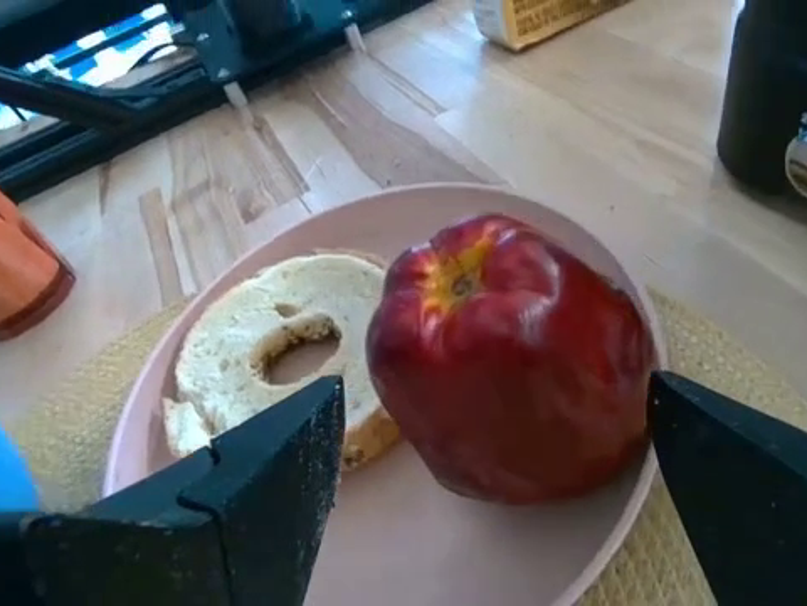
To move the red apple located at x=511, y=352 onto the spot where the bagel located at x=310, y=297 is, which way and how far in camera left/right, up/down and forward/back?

6.9 cm to the left, then 1.3 cm up, then 11.1 cm forward

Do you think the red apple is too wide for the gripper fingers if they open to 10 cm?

no

